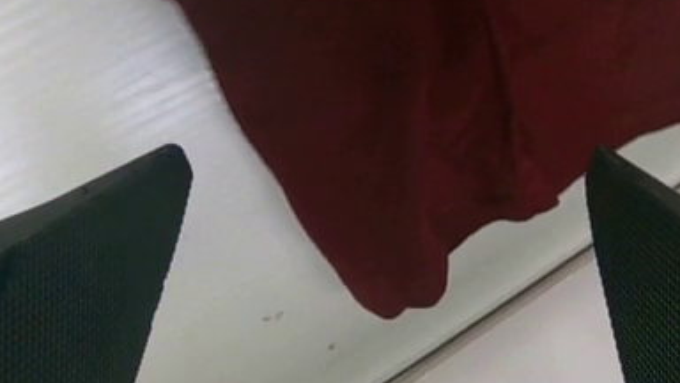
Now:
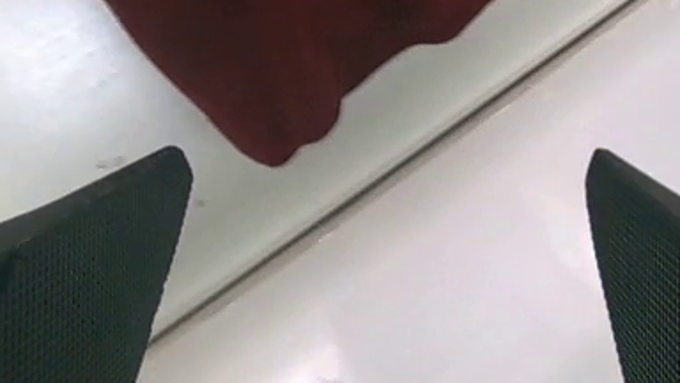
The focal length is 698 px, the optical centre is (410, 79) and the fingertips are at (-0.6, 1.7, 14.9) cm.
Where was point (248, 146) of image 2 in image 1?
[368, 300]
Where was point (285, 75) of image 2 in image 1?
[404, 251]
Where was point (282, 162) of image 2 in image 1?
[394, 315]
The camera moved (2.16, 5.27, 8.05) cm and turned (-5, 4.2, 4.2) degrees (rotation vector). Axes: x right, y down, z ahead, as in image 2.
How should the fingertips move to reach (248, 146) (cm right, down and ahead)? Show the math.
Match in image 1: (368, 300)
Lens distortion: small
With the camera's turn undone = (368, 300) rotated by (5, -4.2, -4.2) degrees = (332, 240)
Disparity in y = 240 − 146 = 94 px
Pixels from centre = 240 − 79 = 161 px
Depth = (focal length × move down − pixels from centre × move ahead) ÷ disparity = (698 × 5.27 − 161 × 8.05) ÷ 94 = (3678.46 − 1296.05) ÷ 94 = 2382.41 ÷ 94 = 25.3 cm
Right of the camera = (x − centre x) × depth ÷ focal length = (248 − 410) × 25.3 ÷ 698 = -5.9 cm
Down from the camera = (y − centre y) × depth ÷ focal length = (146 − 79) × 25.3 ÷ 698 = 2.4 cm
From the fingertips = (right, down, depth) − fingertips = (-5.9, 2.4, 25.3) − (-0.6, 1.7, 14.9) = (-5.3, 0.7, 10.4) cm
If I closed now, would that point be between the fingertips? no
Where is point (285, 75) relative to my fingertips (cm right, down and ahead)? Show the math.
Match in image 1: (404, 251)
Lens distortion: small
With the camera's turn undone = (404, 251) rotated by (5, -4.2, -4.2) degrees = (364, 190)
Disparity in y = 190 − 75 = 115 px
Pixels from centre = 190 − 79 = 111 px
Depth = (focal length × move down − pixels from centre × move ahead) ÷ disparity = (698 × 5.27 − 111 × 8.05) ÷ 115 = (3678.46 − 893.55) ÷ 115 = 2784.91 ÷ 115 = 24.2 cm
Right of the camera = (x − centre x) × depth ÷ focal length = (285 − 410) × 24.2 ÷ 698 = -4.3 cm
Down from the camera = (y − centre y) × depth ÷ focal length = (75 − 79) × 24.2 ÷ 698 = -0.1 cm
From the fingertips = (right, down, depth) − fingertips = (-4.3, -0.1, 24.2) − (-0.6, 1.7, 14.9) = (-3.7, -1.8, 9.3) cm
If I closed now, would that point be between the fingertips? no
